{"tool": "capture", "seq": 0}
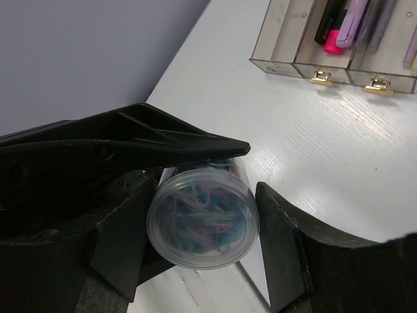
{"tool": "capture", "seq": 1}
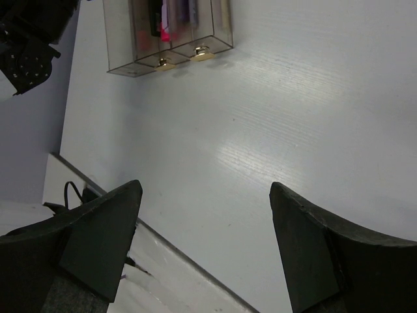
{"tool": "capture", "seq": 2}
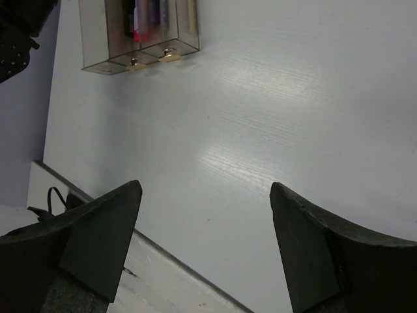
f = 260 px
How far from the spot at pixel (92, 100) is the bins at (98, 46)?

roughly 12.9 cm

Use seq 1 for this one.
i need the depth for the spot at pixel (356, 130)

roughly 32.5 cm

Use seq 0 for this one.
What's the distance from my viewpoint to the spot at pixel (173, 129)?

roughly 16.2 cm

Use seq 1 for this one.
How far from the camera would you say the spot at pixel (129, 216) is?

roughly 12.9 cm

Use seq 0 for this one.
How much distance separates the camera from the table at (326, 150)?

roughly 40.9 cm

